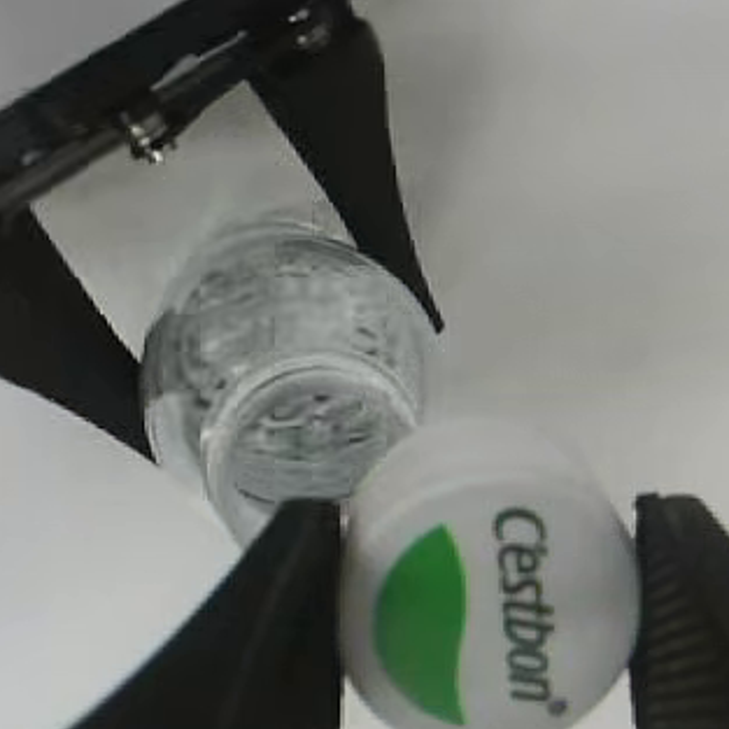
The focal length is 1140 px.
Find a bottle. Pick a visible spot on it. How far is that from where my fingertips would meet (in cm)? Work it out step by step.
Where the fingertips would meet: at (492, 586), depth ≈ 12.1 cm
Bottle: at (303, 378), depth ≈ 15.8 cm
Ahead = object depth - fingertip depth = 15.8 - 12.1 = 3.7 cm
Right of the fingertips ≈ -2.6 cm
Down from the fingertips ≈ -2.1 cm
Straight-line distance = √(ahead² + right² + down²) = √(3.7² + (-2.6)² + (-2.1)²) = 5.0 cm
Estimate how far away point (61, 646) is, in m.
0.32
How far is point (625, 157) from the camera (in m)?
0.34
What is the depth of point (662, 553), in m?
0.10
